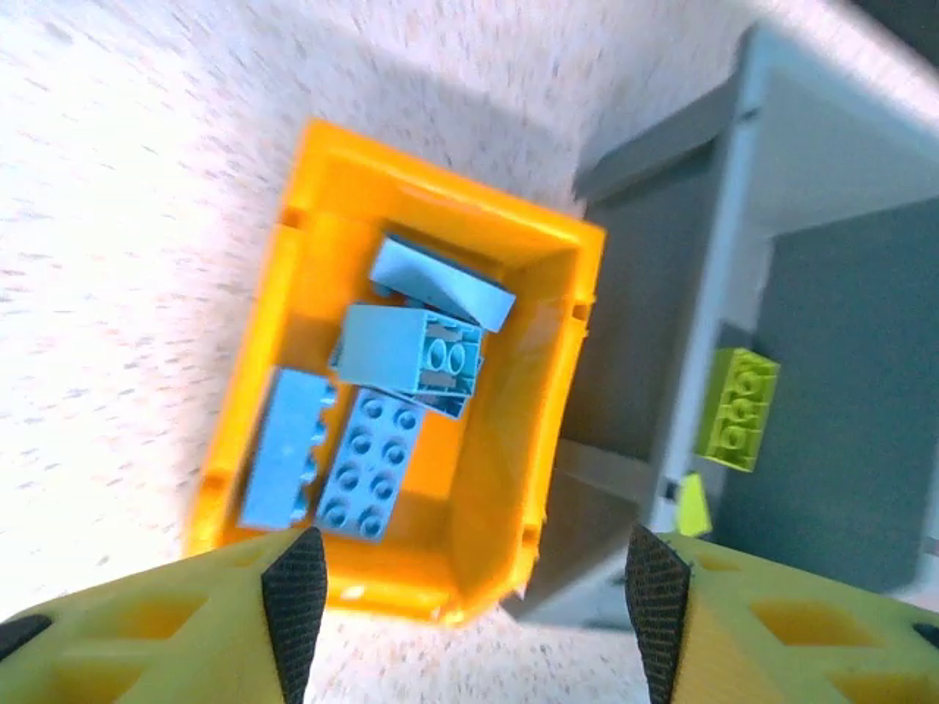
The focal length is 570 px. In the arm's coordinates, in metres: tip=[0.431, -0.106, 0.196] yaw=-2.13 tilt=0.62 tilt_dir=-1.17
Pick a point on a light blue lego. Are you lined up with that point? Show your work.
Light blue lego: pixel (383, 426)
Where the gripper would land, going straight down: (330, 434)
Gap right in the picture ≈ 0.022 m
Gap up in the picture ≈ 0.004 m
Picture right, in the arm's axes = (cos(yaw), sin(yaw)) = (cos(-2.13), sin(-2.13)) = (-0.531, -0.848)
Picture up, in the arm's axes = (-sin(yaw), cos(yaw)) = (0.848, -0.531)
Move = gap right · picture right + gap up · picture up = 0.022 · (-0.531, -0.848) + 0.004 · (0.848, -0.531) = (-0.008, -0.021) m
Target = tip + move = (0.431, -0.106) + (-0.008, -0.021) = (0.423, -0.127) m
Distance to move = √((-0.008)² + (-0.021)²) = 0.022 m
Lined up (within 0.02 m)? 0.022 ≥ 0.02, so no
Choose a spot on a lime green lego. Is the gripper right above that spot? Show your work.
Lime green lego: pixel (741, 389)
Where the gripper would land, going straight down: (330, 434)
Gap right in the picture ≈ 0.223 m
Gap up in the picture ≈ 0.019 m
Picture right, in the arm's axes = (cos(yaw), sin(yaw)) = (cos(-2.13), sin(-2.13)) = (-0.531, -0.848)
Picture up, in the arm's axes = (-sin(yaw), cos(yaw)) = (0.848, -0.531)
Move = gap right · picture right + gap up · picture up = 0.223 · (-0.531, -0.848) + 0.019 · (0.848, -0.531) = (-0.102, -0.199) m
Target = tip + move = (0.431, -0.106) + (-0.102, -0.199) = (0.329, -0.305) m
Distance to move = √((-0.102)² + (-0.199)²) = 0.224 m
Lined up (within 0.02 m)? 0.224 ≥ 0.02, so no
